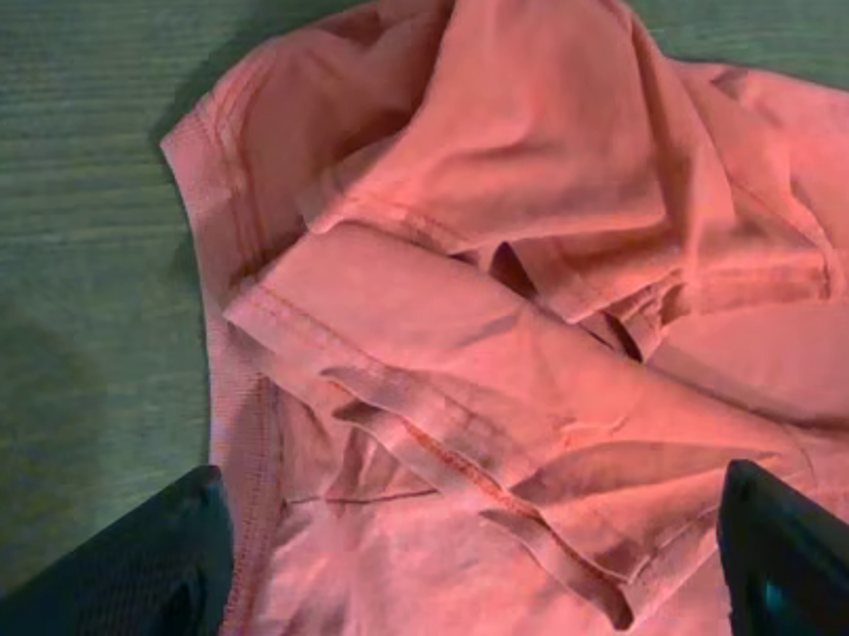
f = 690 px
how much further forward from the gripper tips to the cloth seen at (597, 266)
Close to 13.9 cm.
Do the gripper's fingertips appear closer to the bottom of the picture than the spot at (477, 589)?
No.
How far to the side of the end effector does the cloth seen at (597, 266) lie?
That's 4.0 cm to the right.
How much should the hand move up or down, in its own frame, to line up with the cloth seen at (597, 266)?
It's 3.4 cm down.
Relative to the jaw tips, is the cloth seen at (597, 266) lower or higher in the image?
The cloth seen at (597, 266) is higher in the image.
